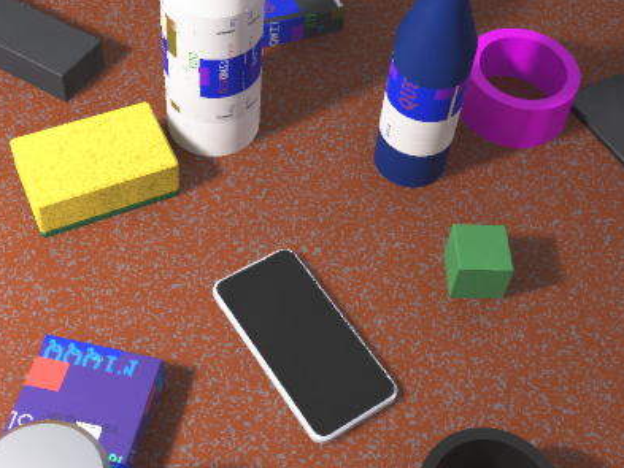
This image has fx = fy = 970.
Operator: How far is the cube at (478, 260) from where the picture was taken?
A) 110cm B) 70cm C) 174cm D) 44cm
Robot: B
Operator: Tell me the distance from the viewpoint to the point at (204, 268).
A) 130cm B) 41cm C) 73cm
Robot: C
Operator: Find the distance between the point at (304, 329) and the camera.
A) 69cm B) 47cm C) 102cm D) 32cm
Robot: A
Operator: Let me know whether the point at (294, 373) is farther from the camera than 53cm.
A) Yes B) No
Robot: A
